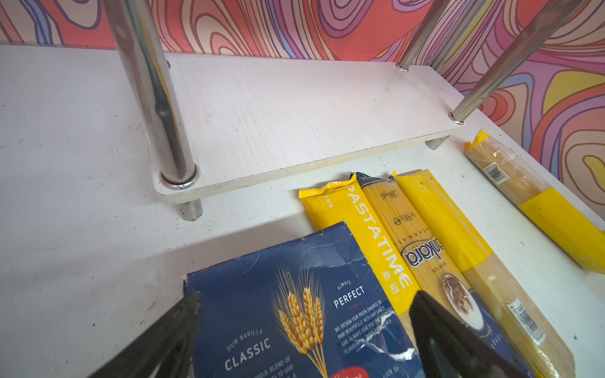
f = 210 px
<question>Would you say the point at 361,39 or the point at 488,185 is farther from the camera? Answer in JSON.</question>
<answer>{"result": "point at 361,39"}</answer>
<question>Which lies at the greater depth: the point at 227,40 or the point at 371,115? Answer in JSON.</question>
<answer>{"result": "point at 227,40"}</answer>
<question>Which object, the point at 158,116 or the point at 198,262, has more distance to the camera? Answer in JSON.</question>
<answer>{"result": "point at 198,262"}</answer>
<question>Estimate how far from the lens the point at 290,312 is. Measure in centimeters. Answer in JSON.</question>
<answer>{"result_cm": 15.0}</answer>
